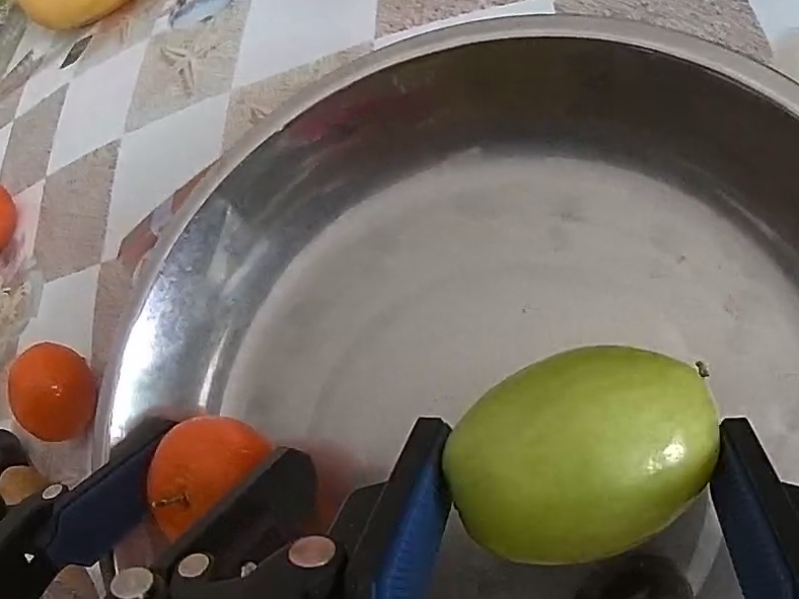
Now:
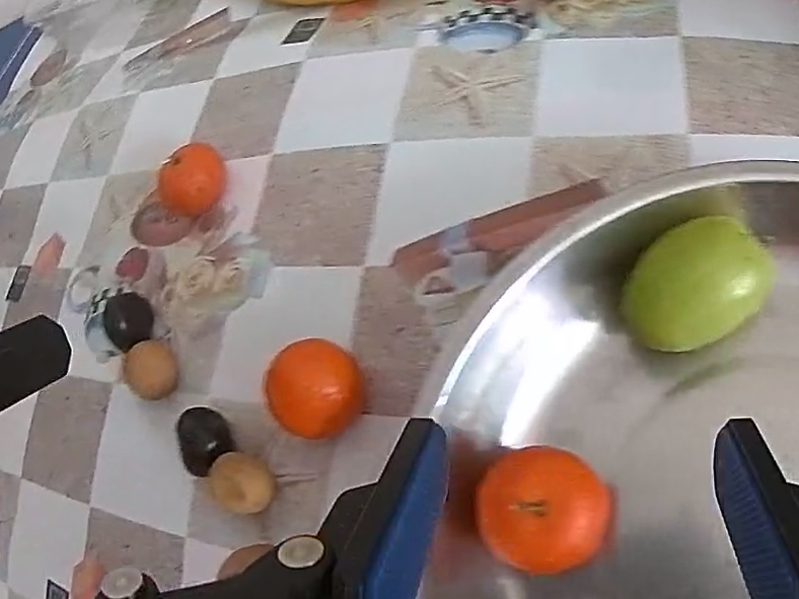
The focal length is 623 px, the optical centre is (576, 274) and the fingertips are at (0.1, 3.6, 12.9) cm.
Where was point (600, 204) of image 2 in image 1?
[256, 136]
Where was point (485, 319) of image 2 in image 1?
[153, 291]
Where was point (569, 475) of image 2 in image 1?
[220, 446]
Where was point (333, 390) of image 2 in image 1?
[56, 389]
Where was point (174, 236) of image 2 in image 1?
out of view
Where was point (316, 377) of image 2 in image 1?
[41, 380]
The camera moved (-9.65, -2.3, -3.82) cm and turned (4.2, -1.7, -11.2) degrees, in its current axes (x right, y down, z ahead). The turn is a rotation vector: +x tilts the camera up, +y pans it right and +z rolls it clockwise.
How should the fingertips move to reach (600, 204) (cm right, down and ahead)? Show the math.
Match in image 1: (256, 136)
Lens distortion: too large to triangulate
Depth by eye ≈ 20.4 cm
Right of the camera = (x − centre x) × depth ÷ focal length = (600 − 576) × 20.4 ÷ 623 = 0.8 cm
Down from the camera = (y − centre y) × depth ÷ focal length = (204 − 274) × 20.4 ÷ 623 = -2.3 cm
Offset = (right, down, depth) − fingertips = (0.8, -2.3, 20.4) − (0.1, 3.6, 12.9) = (0.7, -5.9, 7.5) cm
If I closed now, would that point be between the fingertips? no
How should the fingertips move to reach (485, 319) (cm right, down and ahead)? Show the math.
Match in image 1: (153, 291)
Lens distortion: too large to triangulate
Depth by eye ≈ 19.2 cm
Right of the camera = (x − centre x) × depth ÷ focal length = (485 − 576) × 19.2 ÷ 623 = -2.8 cm
Down from the camera = (y − centre y) × depth ÷ focal length = (319 − 274) × 19.2 ÷ 623 = 1.4 cm
Offset = (right, down, depth) − fingertips = (-2.8, 1.4, 19.2) − (0.1, 3.6, 12.9) = (-2.9, -2.2, 6.3) cm
If I closed now, would that point be between the fingertips? no
